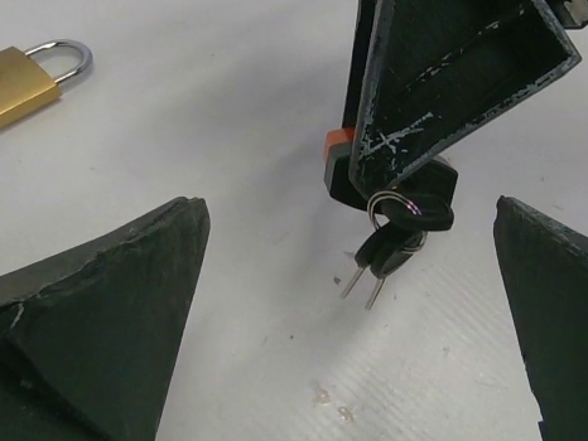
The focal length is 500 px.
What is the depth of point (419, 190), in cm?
17.4
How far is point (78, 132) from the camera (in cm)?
28.0
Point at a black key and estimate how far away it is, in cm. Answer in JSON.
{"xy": [429, 213], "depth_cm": 15.9}
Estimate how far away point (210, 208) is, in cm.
26.1
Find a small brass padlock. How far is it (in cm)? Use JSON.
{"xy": [6, 85], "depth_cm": 27.5}
